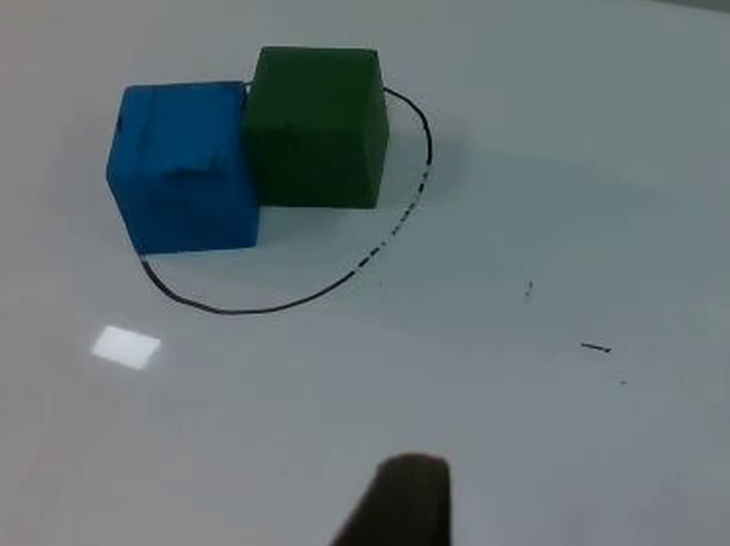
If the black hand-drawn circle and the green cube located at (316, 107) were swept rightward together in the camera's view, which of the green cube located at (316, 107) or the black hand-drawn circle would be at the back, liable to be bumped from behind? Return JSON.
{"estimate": "the black hand-drawn circle"}
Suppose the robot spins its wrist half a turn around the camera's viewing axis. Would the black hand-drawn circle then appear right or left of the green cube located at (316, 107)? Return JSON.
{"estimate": "right"}
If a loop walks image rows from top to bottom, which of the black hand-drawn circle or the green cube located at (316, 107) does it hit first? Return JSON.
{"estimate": "the green cube"}
